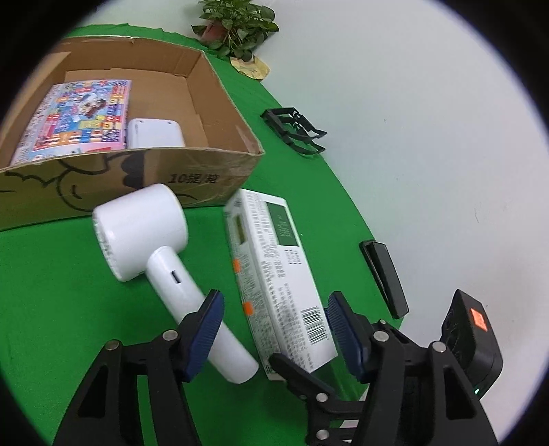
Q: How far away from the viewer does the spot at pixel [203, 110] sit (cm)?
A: approx. 25.7 centimetres
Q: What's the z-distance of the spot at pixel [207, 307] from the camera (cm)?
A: approx. 8.8 centimetres
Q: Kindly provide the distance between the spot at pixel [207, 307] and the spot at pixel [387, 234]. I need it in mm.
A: approx. 450 millimetres
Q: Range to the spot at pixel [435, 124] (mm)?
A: approx. 310 millimetres
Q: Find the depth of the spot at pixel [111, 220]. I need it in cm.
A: approx. 9.0 centimetres
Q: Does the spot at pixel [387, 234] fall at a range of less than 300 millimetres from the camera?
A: no
